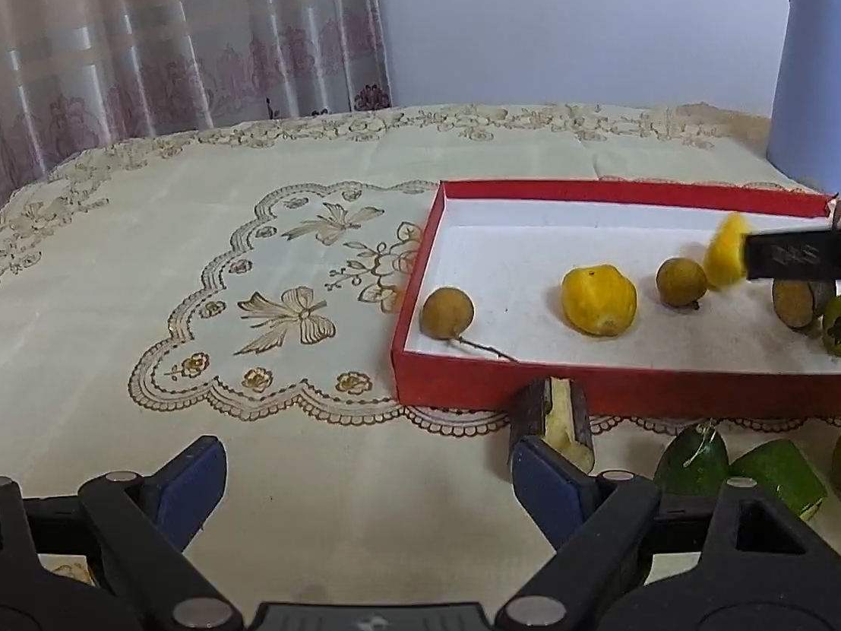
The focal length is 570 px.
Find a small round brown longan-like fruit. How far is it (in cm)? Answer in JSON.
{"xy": [449, 312], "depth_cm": 29.3}
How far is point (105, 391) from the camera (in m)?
0.304
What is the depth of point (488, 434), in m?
0.249
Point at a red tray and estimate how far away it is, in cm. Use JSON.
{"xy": [786, 378], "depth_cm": 20.3}
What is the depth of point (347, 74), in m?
1.363
